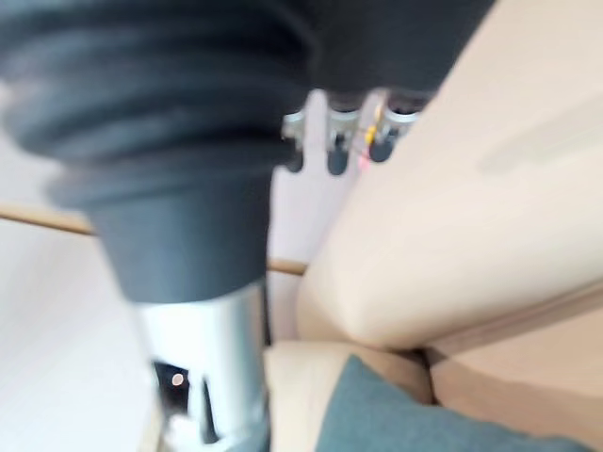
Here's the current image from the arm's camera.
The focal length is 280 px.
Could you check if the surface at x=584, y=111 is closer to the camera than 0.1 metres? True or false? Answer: false
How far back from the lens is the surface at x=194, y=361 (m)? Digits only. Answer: 0.063
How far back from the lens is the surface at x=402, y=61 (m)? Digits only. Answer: 0.071
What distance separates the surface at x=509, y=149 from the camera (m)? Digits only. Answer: 0.167
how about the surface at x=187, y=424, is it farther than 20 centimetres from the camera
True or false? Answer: false
